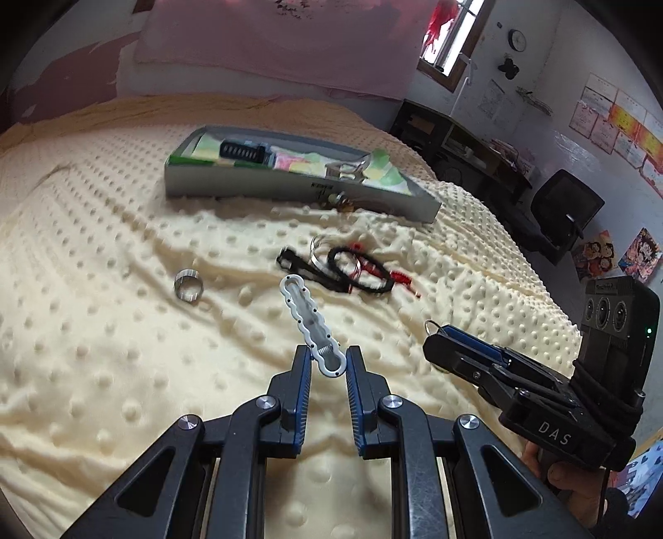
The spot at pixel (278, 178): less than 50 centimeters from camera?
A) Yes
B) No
A)
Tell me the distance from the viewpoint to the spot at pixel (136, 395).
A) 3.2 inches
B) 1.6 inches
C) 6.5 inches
A)
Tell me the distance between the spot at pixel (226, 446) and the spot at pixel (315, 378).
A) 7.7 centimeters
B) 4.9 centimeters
A)
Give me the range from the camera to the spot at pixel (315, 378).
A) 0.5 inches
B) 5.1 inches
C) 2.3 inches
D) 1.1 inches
B)
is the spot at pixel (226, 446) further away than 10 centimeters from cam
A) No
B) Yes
A)
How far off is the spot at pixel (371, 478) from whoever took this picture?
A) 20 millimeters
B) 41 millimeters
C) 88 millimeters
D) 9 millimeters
C)
